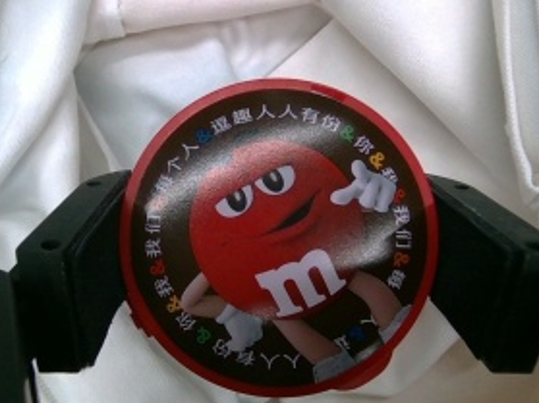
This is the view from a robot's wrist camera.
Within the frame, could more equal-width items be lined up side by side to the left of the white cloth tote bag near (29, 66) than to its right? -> No.
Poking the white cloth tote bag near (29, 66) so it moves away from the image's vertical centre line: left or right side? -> Right.
